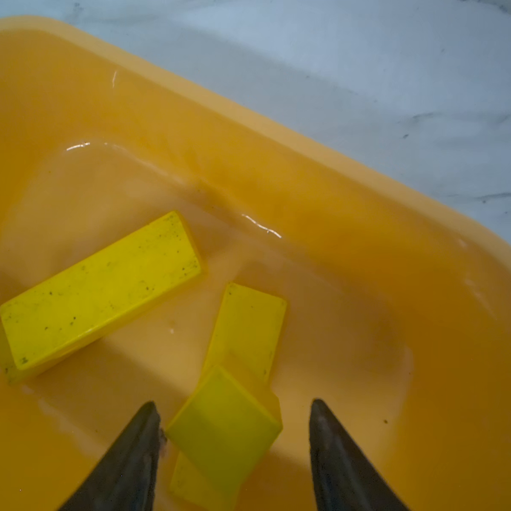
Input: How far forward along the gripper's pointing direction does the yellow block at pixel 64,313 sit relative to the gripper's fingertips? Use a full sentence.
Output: In the gripper's forward direction, the gap from the tips to the yellow block at pixel 64,313 measures 3.9 cm.
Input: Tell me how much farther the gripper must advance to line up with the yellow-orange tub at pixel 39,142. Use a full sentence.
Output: Depth-wise, along the approach, the yellow-orange tub at pixel 39,142 lies in front of the fingers by 9.9 cm.
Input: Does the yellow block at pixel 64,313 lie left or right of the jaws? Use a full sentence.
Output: Measured against the claw, the yellow block at pixel 64,313 lies left.
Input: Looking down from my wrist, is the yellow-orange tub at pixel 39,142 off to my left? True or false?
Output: True.
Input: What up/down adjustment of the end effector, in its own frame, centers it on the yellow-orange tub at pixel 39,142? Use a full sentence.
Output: In gripper coordinates, the vertical correction needed to align with the yellow-orange tub at pixel 39,142 is 6.9 cm up.
